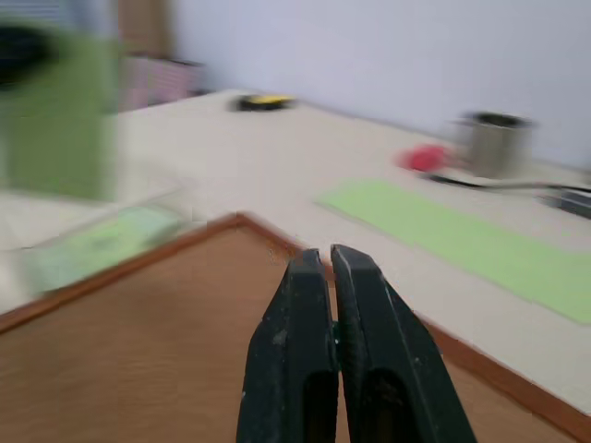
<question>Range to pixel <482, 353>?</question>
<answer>Approx. 24.5 cm.</answer>
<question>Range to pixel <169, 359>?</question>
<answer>Approx. 22.8 cm.</answer>
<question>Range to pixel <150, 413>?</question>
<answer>Approx. 19.8 cm.</answer>
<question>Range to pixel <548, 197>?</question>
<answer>Approx. 43.4 cm.</answer>
